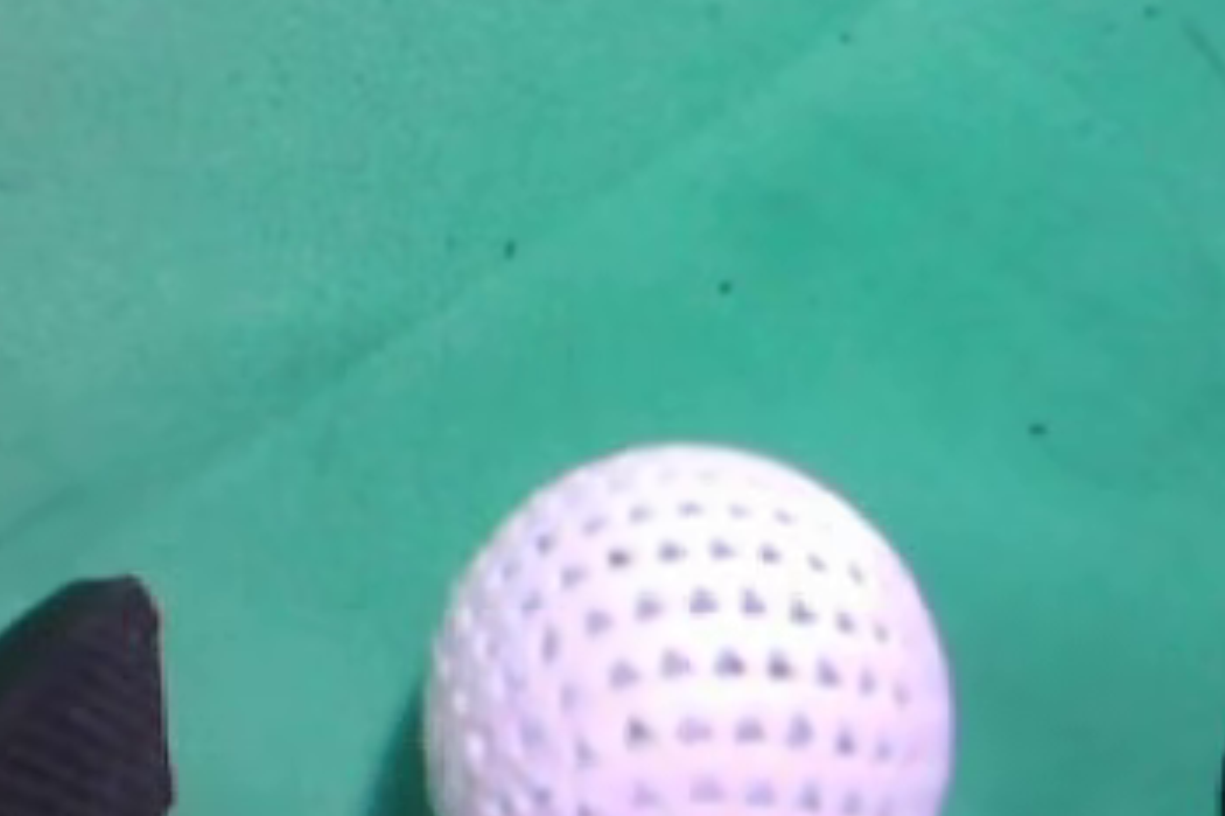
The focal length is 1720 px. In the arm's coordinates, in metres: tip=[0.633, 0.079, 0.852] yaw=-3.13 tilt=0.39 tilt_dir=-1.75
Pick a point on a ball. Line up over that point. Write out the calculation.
Ball: pixel (687, 719)
Spot straight below the gripper: (715, 710)
Offset right in the picture ≈ -0.003 m
Offset up in the picture ≈ 0.000 m
Picture right, in the arm's axes = (cos(yaw), sin(yaw)) = (cos(-3.13), sin(-3.13)) = (-1.000, -0.012)
Picture up, in the arm's axes = (-sin(yaw), cos(yaw)) = (0.012, -1.000)
Move = offset right · picture right + offset up · picture up = -0.003 · (-1.000, -0.012) + 0.000 · (0.012, -1.000) = (0.003, 0.000) m
Target = tip + move = (0.633, 0.079) + (0.003, 0.000) = (0.636, 0.079) m
Length of the move = √(0.003² + 0.000²) = 0.003 m
Lined up to begin with (within 0.02 m)? 0.003 < 0.02, so yes
